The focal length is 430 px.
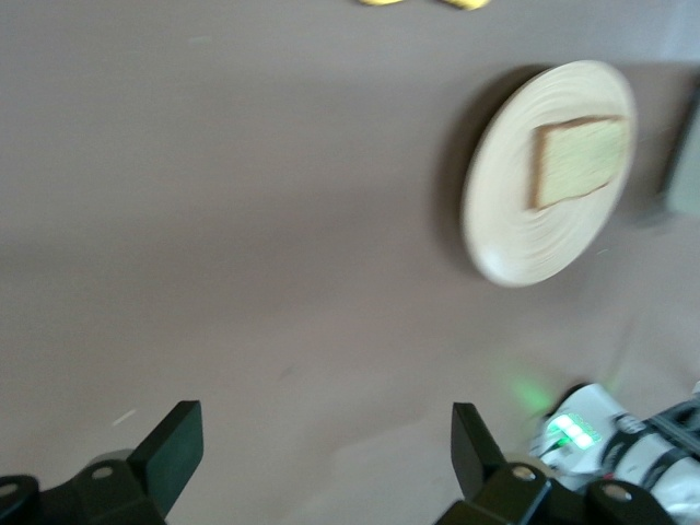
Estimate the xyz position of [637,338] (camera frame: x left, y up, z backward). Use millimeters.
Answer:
(-651, -164, -964)

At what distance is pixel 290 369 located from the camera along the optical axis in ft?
1.757

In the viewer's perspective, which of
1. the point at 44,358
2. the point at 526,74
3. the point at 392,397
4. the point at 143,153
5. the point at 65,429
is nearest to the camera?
the point at 143,153

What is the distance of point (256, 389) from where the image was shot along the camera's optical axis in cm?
52.3

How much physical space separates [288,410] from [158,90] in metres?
0.405

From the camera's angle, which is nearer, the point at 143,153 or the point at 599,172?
the point at 143,153

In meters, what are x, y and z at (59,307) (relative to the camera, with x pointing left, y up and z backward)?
(0.268, -0.037, -0.383)

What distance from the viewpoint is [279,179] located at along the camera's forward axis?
16.97 inches

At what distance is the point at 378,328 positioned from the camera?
1.897 feet

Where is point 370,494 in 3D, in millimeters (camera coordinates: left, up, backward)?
(-29, -391, -724)

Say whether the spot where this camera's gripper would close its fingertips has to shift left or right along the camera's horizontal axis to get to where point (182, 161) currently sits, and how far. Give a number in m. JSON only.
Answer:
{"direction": "left", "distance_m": 0.145}

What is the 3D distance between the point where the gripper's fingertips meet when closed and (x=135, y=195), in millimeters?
307

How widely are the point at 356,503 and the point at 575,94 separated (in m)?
0.703

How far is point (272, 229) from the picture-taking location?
0.449m

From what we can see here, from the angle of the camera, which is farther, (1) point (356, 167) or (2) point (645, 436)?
(2) point (645, 436)

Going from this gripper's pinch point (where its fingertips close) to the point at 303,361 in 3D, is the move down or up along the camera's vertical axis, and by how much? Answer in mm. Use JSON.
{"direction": "down", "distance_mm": 58}

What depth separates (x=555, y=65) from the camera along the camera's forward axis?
0.535 metres

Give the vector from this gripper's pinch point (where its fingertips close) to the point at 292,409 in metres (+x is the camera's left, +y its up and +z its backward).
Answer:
(0.071, -0.128, -0.400)

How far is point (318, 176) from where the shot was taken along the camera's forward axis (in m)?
0.449

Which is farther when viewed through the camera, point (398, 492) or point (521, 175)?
point (398, 492)

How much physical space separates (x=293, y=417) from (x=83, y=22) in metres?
0.478

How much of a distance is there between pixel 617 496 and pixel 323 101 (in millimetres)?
401

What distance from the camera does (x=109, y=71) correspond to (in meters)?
0.332

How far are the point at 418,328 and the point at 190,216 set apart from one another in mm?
353

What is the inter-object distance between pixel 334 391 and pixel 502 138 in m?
0.394

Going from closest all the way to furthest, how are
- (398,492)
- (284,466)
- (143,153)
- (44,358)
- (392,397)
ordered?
(143,153) → (44,358) → (284,466) → (392,397) → (398,492)

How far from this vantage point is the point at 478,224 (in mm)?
545
